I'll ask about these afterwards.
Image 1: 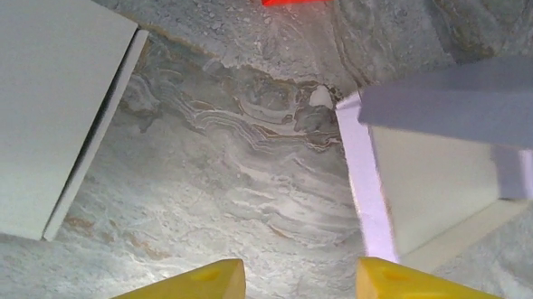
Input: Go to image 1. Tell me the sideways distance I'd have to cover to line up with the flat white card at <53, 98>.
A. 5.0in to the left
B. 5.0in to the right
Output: A
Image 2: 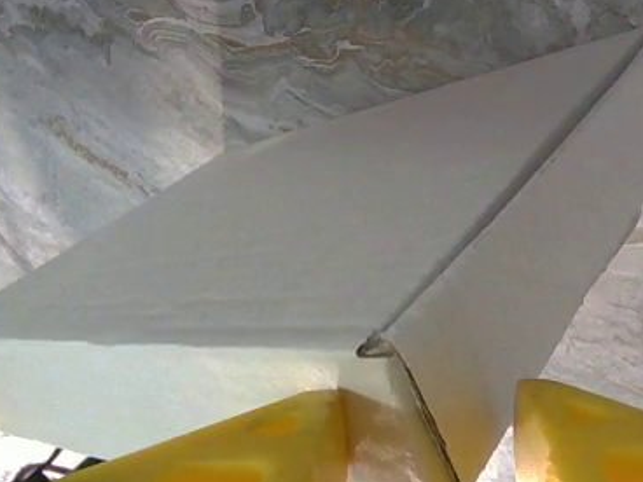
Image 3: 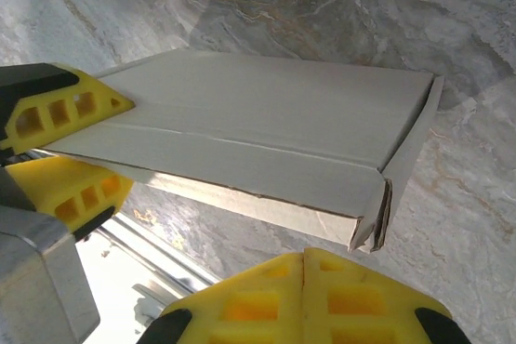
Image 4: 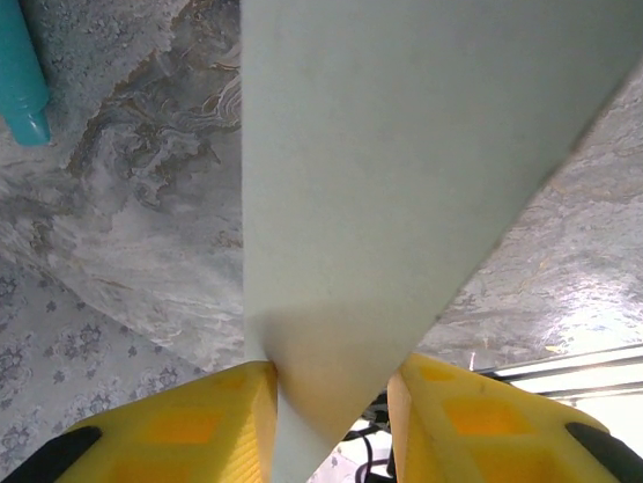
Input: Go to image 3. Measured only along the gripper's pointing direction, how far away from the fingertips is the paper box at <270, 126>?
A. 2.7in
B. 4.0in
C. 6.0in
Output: A
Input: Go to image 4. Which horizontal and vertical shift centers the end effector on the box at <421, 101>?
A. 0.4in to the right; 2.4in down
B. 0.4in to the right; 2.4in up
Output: B
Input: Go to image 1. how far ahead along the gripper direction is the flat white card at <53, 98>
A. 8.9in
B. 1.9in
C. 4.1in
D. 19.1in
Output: C
